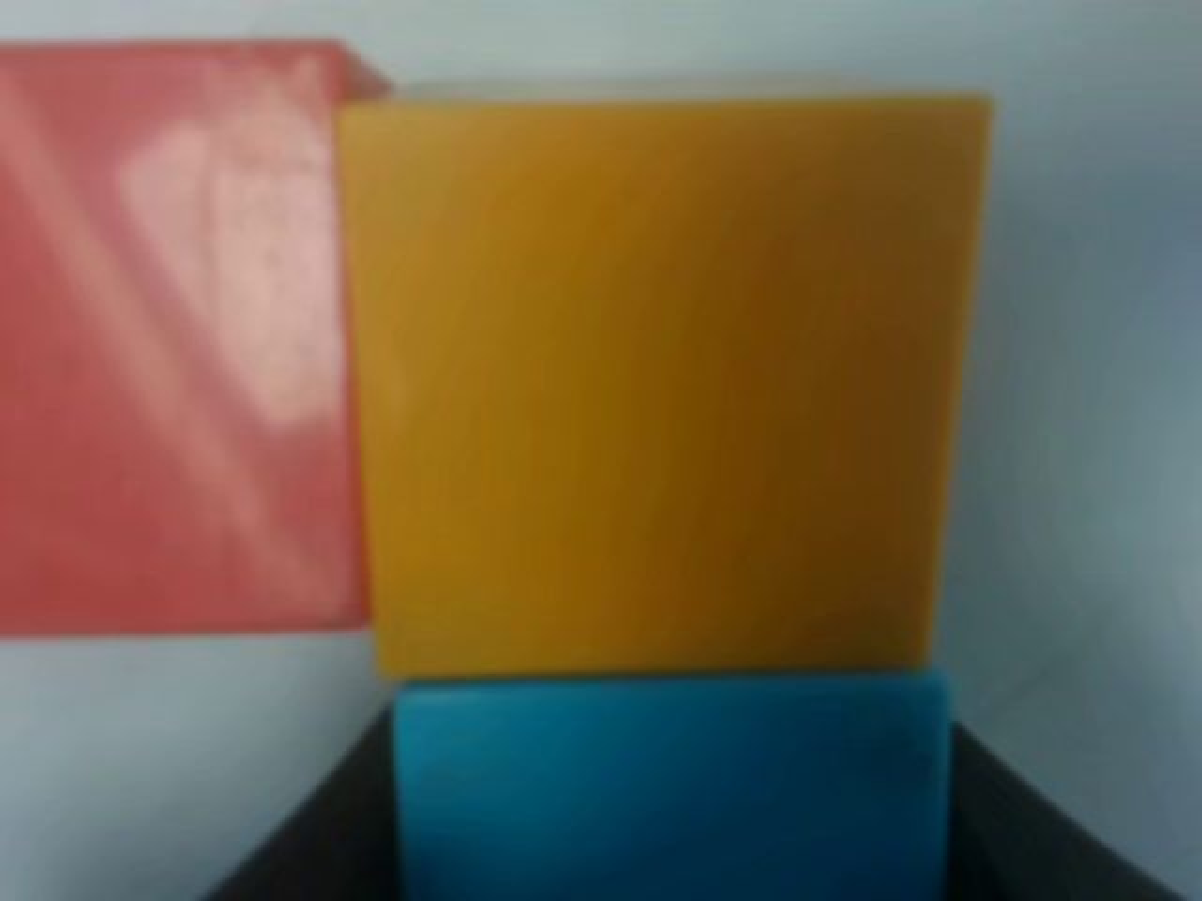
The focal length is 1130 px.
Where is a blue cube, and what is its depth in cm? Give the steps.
Pixel: (671, 778)
Opposite edges: (397, 785), (947, 785)
Apparent size = 947 - 397 = 550 px
Actual size: about 4.5 cm
Depth = focal length * actual size / apparent size = 1130 * 4.5 / 550 = 9.2 cm
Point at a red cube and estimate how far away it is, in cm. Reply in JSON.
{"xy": [171, 338], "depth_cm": 8.8}
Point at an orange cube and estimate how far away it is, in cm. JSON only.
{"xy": [658, 376], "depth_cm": 8.7}
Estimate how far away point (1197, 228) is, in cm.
11.4
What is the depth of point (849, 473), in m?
0.089
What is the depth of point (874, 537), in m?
0.090
